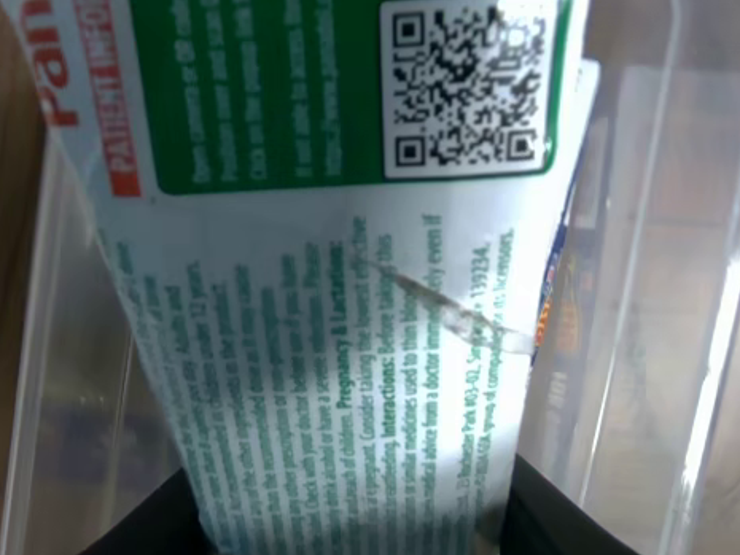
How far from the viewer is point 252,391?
60mm

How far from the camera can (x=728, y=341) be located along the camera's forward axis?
187 mm

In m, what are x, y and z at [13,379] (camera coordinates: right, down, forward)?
(-0.152, 0.044, 0.211)

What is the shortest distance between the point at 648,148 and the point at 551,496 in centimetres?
15.7

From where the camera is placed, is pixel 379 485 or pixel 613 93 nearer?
pixel 379 485

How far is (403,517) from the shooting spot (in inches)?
2.65

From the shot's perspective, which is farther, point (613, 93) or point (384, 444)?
point (613, 93)

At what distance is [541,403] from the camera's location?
0.632 feet

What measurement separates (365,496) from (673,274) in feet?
0.54

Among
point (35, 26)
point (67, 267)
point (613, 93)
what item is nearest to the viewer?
point (35, 26)

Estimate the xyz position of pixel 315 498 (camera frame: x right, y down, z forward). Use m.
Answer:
(-0.007, 0.028, 0.065)

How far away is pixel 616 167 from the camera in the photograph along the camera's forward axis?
7.38 inches

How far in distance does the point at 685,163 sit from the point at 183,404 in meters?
0.19

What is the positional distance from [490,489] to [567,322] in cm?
13.6

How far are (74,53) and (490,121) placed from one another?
0.04m

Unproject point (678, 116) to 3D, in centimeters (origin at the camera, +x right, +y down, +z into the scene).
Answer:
(10.8, -5.6, 18.5)

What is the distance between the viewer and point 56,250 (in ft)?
0.68

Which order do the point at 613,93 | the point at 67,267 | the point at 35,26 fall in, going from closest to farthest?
the point at 35,26
the point at 613,93
the point at 67,267

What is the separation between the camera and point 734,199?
0.18 m

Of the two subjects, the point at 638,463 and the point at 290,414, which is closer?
the point at 290,414

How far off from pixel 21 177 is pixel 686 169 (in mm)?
257

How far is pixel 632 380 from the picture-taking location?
0.19 meters

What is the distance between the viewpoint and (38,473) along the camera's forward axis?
212 mm
